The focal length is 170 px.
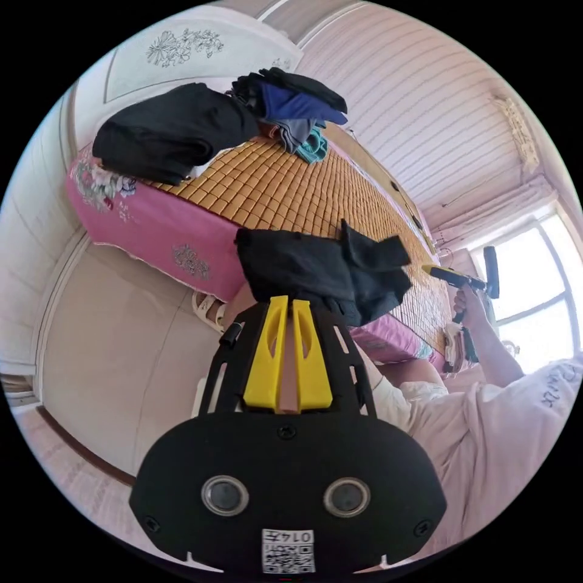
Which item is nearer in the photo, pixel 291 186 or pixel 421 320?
pixel 291 186

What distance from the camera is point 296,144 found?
16.49 inches

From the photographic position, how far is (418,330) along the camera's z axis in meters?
0.571

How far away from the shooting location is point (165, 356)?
1.806 feet

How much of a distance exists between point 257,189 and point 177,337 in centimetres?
62.0

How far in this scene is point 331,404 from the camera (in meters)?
0.061

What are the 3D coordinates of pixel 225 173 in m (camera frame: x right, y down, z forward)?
(-0.152, -0.276, 0.306)

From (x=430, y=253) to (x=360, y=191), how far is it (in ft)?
3.279

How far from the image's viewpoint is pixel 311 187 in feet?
1.466

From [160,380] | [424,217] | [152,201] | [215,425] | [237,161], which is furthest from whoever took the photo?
[424,217]

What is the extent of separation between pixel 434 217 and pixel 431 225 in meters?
0.112

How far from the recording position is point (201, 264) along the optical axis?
1.198 feet

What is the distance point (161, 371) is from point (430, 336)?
1.200 m

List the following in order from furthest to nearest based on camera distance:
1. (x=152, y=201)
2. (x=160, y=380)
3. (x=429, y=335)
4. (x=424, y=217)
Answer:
1. (x=424, y=217)
2. (x=429, y=335)
3. (x=160, y=380)
4. (x=152, y=201)

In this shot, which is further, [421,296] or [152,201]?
[421,296]

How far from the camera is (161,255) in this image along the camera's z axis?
36.3 cm

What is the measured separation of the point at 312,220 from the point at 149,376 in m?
0.800

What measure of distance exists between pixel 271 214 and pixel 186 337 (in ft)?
1.930

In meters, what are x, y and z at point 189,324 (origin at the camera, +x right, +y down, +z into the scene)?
(-0.432, 0.112, 0.632)

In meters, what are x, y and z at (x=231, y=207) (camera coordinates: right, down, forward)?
(-0.118, -0.171, 0.289)

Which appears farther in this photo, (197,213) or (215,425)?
(197,213)

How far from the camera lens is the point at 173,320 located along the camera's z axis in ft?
1.981

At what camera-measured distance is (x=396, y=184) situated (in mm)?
1313
